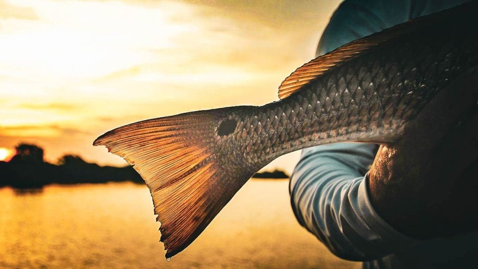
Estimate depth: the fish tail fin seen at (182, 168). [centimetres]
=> 68.8 cm
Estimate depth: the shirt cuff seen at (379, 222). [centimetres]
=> 68.0 cm
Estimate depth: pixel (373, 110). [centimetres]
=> 62.6 cm
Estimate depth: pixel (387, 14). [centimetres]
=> 86.4 cm
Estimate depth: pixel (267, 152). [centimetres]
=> 67.6 cm
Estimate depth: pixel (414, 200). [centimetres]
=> 64.3 cm
